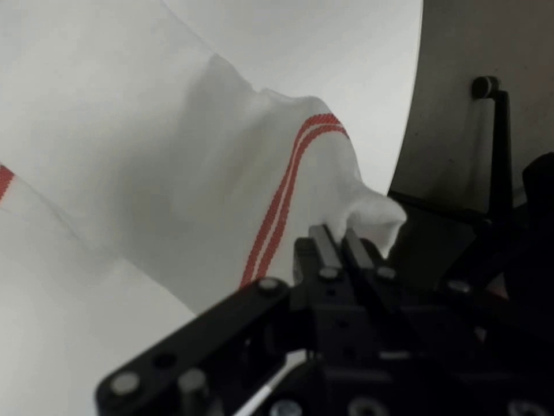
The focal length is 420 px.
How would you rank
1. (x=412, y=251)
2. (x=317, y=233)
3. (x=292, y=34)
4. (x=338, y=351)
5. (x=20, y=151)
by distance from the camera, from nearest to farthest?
1. (x=338, y=351)
2. (x=317, y=233)
3. (x=20, y=151)
4. (x=292, y=34)
5. (x=412, y=251)

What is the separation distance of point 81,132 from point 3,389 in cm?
20.8

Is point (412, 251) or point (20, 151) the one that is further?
point (412, 251)

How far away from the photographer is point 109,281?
0.32 m

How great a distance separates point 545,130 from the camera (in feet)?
4.65

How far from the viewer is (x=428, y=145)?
1302 mm

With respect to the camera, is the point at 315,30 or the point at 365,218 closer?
the point at 365,218

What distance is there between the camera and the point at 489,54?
1.28m

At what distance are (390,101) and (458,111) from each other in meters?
1.08

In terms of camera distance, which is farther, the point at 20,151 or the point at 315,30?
the point at 315,30

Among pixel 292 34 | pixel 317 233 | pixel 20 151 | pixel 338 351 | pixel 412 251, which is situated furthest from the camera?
pixel 412 251

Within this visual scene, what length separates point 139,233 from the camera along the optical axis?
0.31 m

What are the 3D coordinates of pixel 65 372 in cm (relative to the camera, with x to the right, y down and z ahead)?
(-16.7, 13.0, 32.5)

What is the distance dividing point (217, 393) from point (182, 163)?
0.23 metres

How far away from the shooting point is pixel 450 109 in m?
1.29

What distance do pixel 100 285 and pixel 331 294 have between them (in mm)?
248

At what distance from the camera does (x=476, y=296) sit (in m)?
0.12

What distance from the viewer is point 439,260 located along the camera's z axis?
1.39 meters

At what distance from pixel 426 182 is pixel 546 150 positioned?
44.8 cm

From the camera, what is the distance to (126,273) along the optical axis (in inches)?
12.51

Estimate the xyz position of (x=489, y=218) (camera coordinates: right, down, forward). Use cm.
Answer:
(58.4, 3.0, 120.2)

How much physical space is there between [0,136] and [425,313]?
0.28m

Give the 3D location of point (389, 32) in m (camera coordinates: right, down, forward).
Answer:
(0.086, -0.134, 0.329)
